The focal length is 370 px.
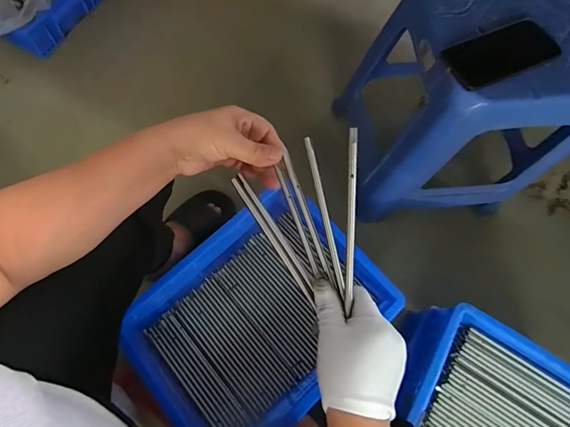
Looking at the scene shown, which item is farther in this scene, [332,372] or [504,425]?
[504,425]

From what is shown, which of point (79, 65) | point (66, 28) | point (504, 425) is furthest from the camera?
point (79, 65)

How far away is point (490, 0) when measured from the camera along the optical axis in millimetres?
612

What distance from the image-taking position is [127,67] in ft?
4.49

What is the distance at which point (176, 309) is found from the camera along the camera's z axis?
71.9 centimetres

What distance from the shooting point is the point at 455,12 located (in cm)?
60.5

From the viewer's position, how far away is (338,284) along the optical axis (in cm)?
36.5

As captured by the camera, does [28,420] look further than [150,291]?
No

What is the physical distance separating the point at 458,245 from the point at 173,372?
705mm

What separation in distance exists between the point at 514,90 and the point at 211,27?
1.16 meters

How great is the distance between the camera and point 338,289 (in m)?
0.37

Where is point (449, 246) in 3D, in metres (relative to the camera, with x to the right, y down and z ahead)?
(0.383, 0.073, 0.958)

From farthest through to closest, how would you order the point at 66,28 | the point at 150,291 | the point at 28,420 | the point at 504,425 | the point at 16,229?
the point at 66,28, the point at 504,425, the point at 150,291, the point at 16,229, the point at 28,420

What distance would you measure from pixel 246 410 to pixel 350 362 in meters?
0.45

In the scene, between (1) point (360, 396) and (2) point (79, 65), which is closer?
(1) point (360, 396)

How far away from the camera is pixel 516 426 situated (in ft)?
2.29

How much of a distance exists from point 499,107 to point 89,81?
1367 millimetres

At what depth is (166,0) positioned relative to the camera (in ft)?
4.32

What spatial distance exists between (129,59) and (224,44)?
0.38 m

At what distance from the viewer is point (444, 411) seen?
2.255 feet

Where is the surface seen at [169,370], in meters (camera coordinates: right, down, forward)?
(-0.219, 0.288, 0.694)

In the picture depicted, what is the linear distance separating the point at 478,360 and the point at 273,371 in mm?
348

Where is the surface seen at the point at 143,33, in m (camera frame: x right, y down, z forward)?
(-0.561, -0.709, 1.346)
